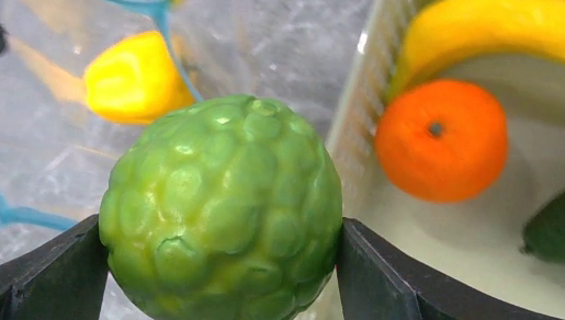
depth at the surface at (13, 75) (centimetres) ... 51.4
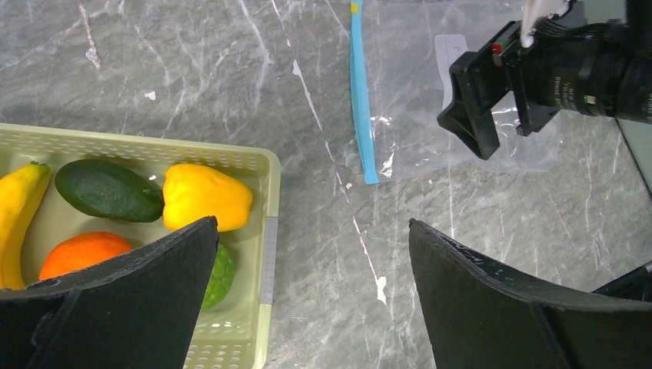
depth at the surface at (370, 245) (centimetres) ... 41.2
